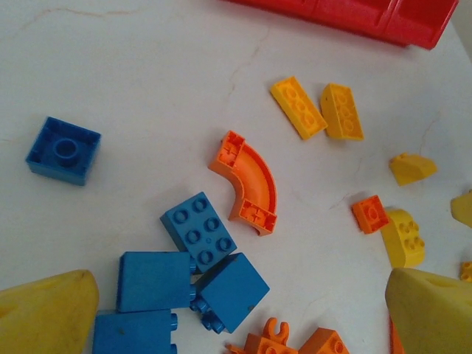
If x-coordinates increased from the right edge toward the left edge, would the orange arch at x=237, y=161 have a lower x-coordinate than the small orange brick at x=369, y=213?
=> no
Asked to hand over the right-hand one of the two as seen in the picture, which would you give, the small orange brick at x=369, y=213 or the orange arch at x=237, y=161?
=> the small orange brick
